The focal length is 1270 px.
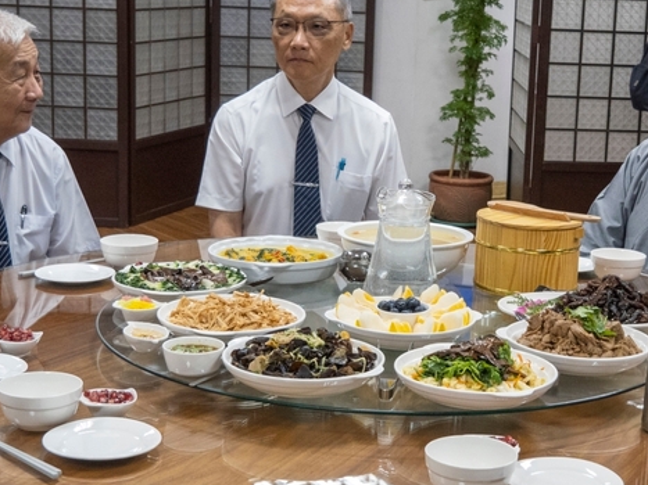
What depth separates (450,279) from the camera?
277 centimetres

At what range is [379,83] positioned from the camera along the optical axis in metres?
7.86

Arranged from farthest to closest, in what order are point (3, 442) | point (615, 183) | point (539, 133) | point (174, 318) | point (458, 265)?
point (539, 133)
point (615, 183)
point (458, 265)
point (174, 318)
point (3, 442)

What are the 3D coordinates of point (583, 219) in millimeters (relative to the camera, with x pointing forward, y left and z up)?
(2615, -540, 48)

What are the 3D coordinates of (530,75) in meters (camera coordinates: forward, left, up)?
(7.01, -1.15, 0.93)

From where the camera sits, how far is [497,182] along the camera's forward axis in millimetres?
8738

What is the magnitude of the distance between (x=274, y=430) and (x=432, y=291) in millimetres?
513

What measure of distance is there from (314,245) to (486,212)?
16.3 inches

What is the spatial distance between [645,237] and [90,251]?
54.9 inches

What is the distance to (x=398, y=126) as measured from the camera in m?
7.93

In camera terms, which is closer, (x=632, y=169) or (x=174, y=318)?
(x=174, y=318)

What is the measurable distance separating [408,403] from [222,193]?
5.70 feet

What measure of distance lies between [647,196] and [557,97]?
3.86m

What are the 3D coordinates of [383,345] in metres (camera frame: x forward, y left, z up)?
(2.16, -0.10, -0.18)

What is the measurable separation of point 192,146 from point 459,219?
1685 mm

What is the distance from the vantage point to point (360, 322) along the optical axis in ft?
7.13

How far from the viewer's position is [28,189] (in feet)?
10.3

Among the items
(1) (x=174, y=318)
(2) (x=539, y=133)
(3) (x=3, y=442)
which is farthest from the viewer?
(2) (x=539, y=133)

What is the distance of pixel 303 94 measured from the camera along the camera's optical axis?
3.53m

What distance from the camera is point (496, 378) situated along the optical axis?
190 centimetres

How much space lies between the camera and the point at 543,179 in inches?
281

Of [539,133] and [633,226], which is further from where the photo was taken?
[539,133]
